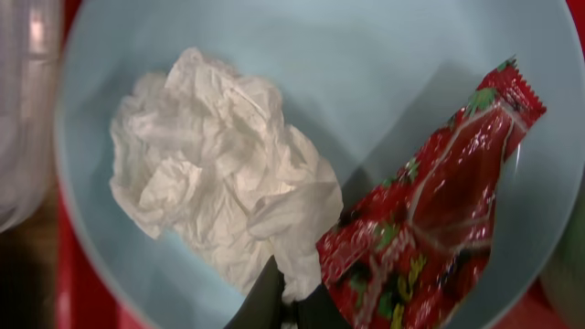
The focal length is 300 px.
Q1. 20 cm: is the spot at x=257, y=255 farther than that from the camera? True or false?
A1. false

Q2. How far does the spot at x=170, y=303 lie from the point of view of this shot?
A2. approx. 11.2 cm

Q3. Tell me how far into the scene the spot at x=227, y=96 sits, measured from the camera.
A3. approx. 11.0 cm

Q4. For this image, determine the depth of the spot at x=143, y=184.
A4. approx. 11.2 cm

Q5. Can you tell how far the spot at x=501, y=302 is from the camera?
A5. approx. 11.2 cm

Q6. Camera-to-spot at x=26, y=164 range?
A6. approx. 11.0 cm

